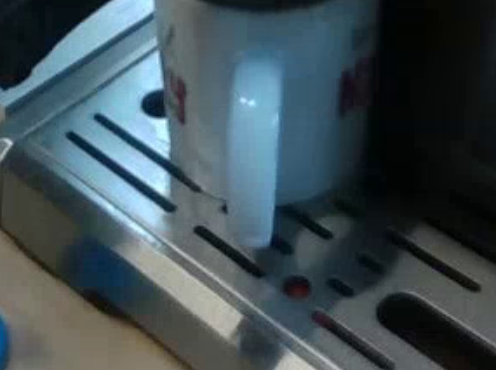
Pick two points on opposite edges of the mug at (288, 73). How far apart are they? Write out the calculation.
Real span ≈ 7.7 cm
Edge pixels: (160, 62), (371, 81)
Span in the image = √((371 − 160)² + (81 − 62)²) = 212 px
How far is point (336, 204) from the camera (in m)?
0.416
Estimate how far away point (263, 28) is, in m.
0.350
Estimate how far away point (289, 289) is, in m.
0.393
